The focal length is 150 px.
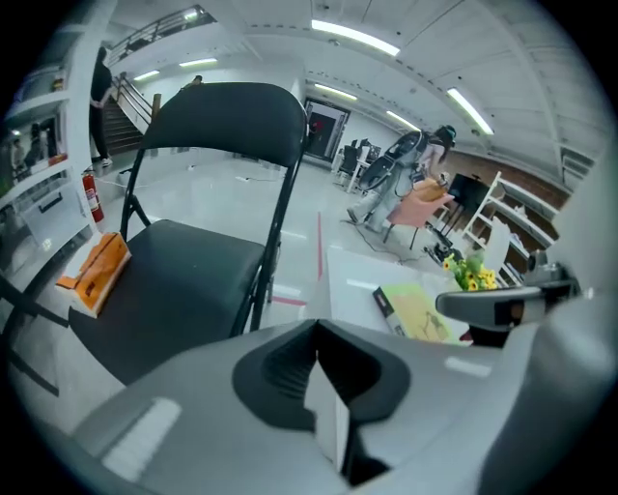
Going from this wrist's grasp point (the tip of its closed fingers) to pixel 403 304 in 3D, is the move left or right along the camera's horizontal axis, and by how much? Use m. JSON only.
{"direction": "right", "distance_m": 0.185}

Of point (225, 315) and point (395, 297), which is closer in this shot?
point (225, 315)

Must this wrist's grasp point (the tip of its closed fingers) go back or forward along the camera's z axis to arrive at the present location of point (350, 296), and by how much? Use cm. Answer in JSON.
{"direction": "forward", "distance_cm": 18.3}

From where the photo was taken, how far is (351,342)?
0.066 m

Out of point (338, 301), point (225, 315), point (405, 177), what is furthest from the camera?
point (405, 177)

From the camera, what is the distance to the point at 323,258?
1070mm

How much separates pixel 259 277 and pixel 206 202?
1.463 metres

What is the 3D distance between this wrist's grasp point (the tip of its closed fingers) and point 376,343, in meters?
0.053

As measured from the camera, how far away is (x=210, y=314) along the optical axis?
201 millimetres

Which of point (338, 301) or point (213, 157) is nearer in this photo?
point (338, 301)

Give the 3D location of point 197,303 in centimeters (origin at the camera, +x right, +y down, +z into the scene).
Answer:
(-20.3, 9.9, 20.6)

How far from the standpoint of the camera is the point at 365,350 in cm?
6.0

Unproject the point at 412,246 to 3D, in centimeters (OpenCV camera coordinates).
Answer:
(145.3, -0.9, 189.3)

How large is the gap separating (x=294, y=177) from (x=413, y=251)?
79.75 inches

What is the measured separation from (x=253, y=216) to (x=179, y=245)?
106.5 centimetres

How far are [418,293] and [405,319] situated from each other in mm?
119

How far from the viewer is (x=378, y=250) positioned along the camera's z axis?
4.656 ft

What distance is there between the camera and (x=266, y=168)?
2.845 m

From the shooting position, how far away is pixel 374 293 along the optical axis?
12.20 inches

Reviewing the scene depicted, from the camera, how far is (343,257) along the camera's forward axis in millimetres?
394

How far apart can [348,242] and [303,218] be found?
1.713 feet

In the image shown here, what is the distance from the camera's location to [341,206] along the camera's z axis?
2173 mm

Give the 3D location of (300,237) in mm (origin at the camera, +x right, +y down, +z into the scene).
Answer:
(-106, -78, 1210)

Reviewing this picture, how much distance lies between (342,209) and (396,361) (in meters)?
2.145

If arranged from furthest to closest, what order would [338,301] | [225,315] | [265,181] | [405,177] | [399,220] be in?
1. [265,181]
2. [399,220]
3. [405,177]
4. [338,301]
5. [225,315]

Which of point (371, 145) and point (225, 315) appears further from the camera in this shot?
point (371, 145)

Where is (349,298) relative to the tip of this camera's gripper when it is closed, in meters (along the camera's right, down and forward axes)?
(0.066, 0.054, 0.179)
